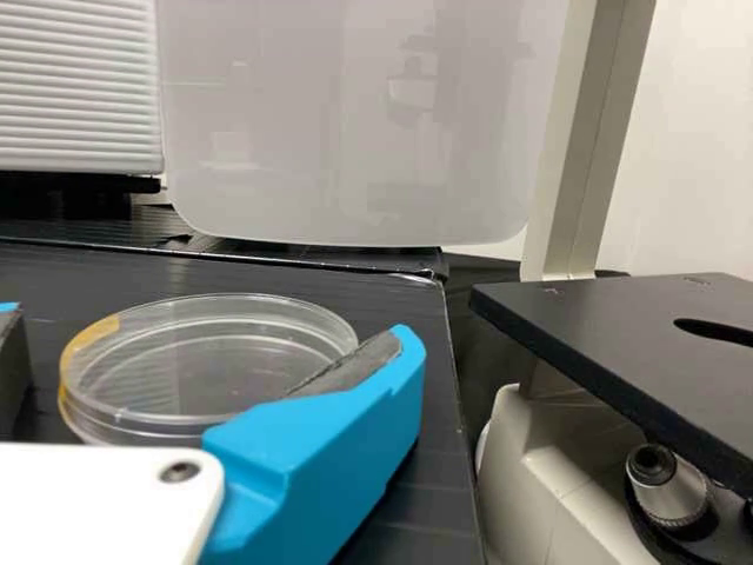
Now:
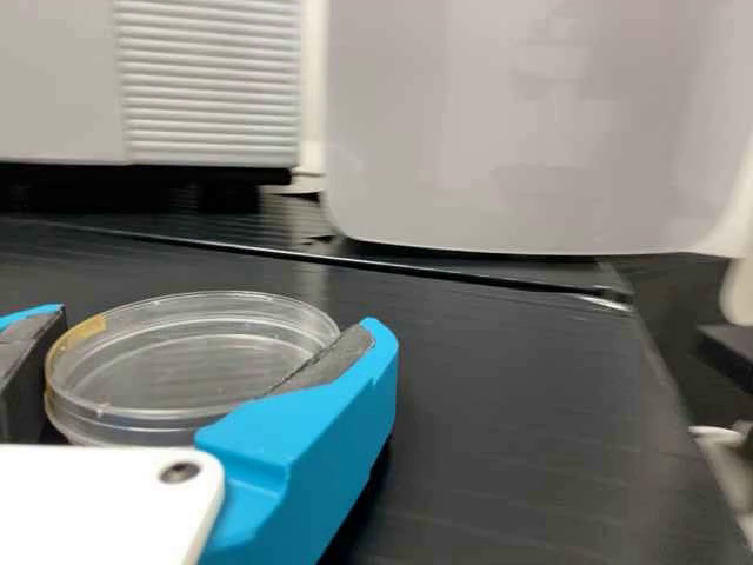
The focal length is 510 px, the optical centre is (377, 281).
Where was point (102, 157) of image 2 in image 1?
out of view
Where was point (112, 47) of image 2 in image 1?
out of view
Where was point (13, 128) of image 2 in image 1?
out of view
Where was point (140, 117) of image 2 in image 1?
out of view
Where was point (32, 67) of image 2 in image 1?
out of view
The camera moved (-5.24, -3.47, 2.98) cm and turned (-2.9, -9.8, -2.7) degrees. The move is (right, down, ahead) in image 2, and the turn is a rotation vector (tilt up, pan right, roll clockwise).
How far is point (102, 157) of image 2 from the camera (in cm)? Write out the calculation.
In image 1: out of view, so can't triangulate
Depth ≈ 37.4 cm
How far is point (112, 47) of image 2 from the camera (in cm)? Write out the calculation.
In image 1: out of view, so can't triangulate
Depth ≈ 34.8 cm
